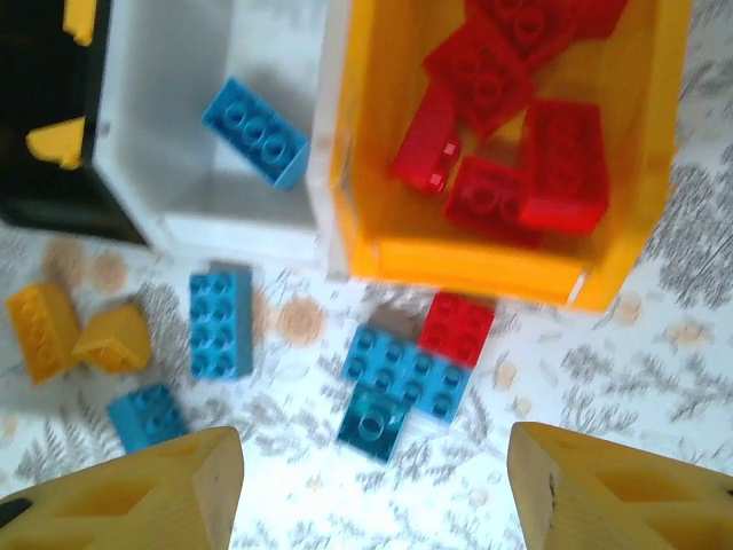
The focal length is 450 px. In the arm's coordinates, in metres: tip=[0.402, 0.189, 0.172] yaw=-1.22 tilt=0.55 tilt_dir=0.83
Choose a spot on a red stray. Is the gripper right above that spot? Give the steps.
Red stray: pixel (456, 328)
Going straight down, the gripper lands at: (446, 355)
Gap right in the picture ≈ 0.006 m
Gap up in the picture ≈ 0.014 m
Picture right, in the arm's axes = (cos(yaw), sin(yaw)) = (cos(-1.22), sin(-1.22)) = (0.344, -0.939)
Picture up, in the arm's axes = (-sin(yaw), cos(yaw)) = (0.939, 0.344)
Move = gap right * picture right + gap up * picture up = 0.006 * (0.344, -0.939) + 0.014 * (0.939, 0.344) = (0.015, -0.001) m
New position = tip + move = (0.402, 0.189) + (0.015, -0.001) = (0.417, 0.188) m
Distance to move = sqrt(0.015^2 + (-0.001)^2) = 0.015 m
Lined up (within 0.02 m)? 0.015 < 0.02, so yes
